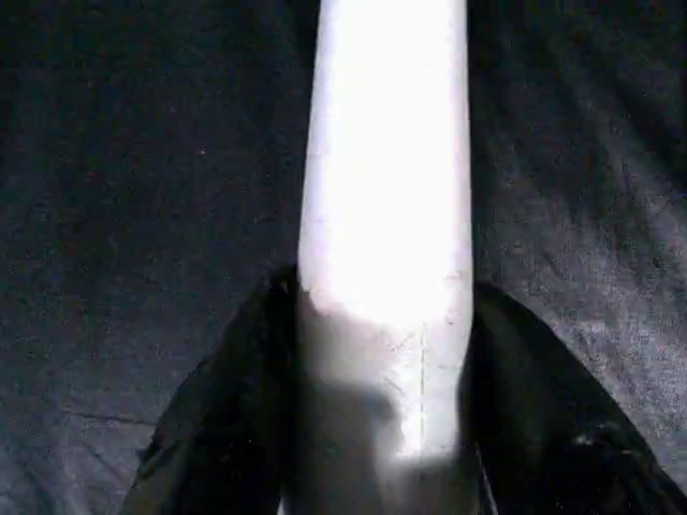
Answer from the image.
Q: Can you tell how far the surface at (426, 453) is from the camera?
A) 7.1 inches
B) 3.3 inches
A: B)
